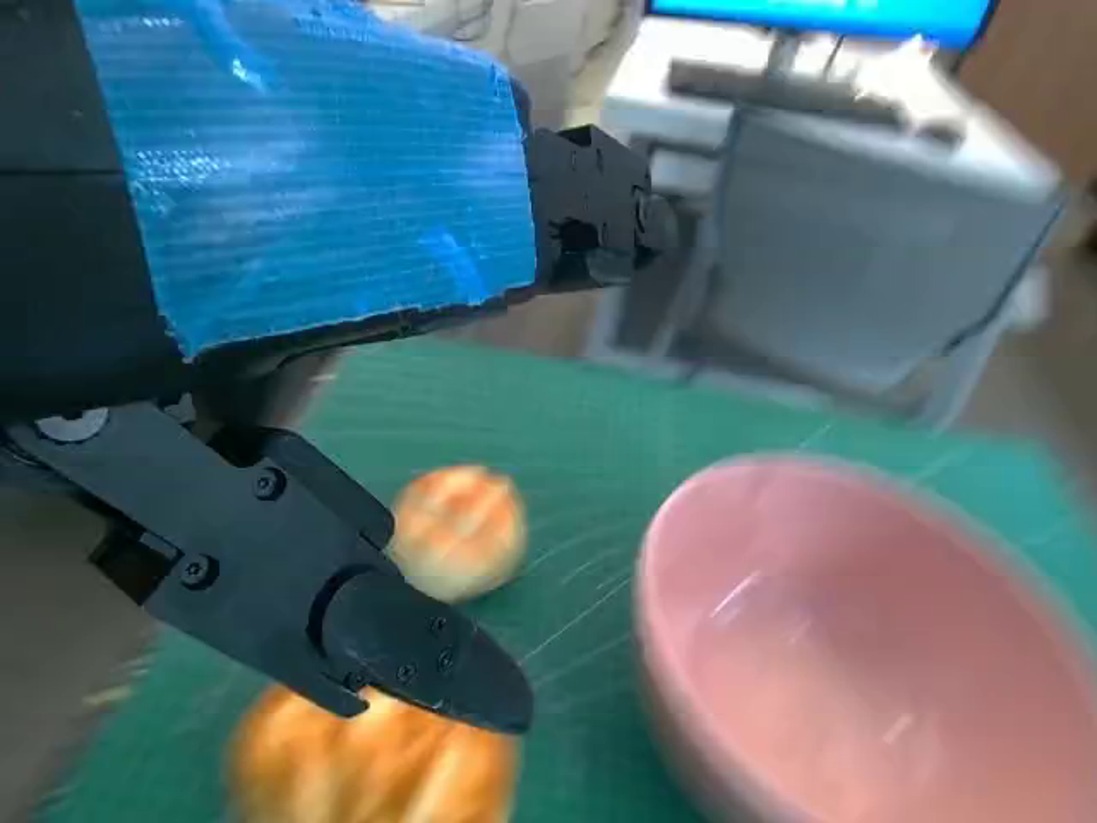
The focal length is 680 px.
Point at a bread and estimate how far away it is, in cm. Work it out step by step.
Location: (458, 544)
Endpoints: (457, 467), (457, 600)
Apparent size = 600 − 467 = 133 px
True size ≈ 7.5 cm
Depth = focal length × true size ÷ apparent size = 680 × 7.5 ÷ 133 = 38.3 cm
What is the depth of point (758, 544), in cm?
37.8
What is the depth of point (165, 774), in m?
0.284
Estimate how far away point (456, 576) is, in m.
0.353
